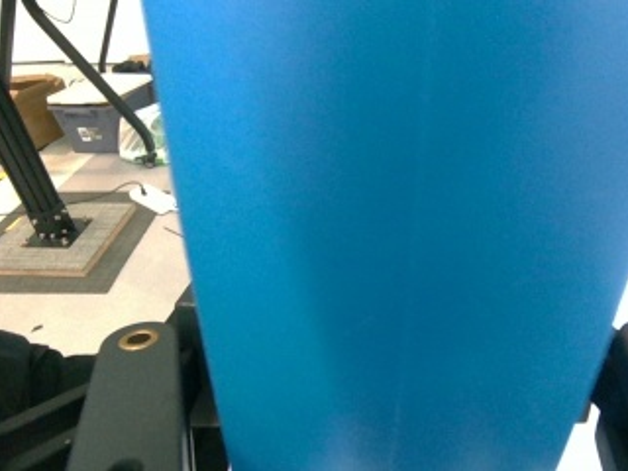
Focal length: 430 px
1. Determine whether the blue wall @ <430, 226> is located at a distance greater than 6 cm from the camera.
No.
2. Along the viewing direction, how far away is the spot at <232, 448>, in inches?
From the lens, the spot at <232, 448> is about 2.9 in away.
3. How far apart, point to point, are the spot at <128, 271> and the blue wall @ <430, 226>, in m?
A straight line from the spot at <128, 271> to the blue wall @ <430, 226> would be 1.596 m long.
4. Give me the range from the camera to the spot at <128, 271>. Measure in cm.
In this image, the depth of the spot at <128, 271> is roughly 150.2 cm.
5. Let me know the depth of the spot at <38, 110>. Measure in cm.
The spot at <38, 110> sits 237.6 cm from the camera.
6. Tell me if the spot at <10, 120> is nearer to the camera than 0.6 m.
No.
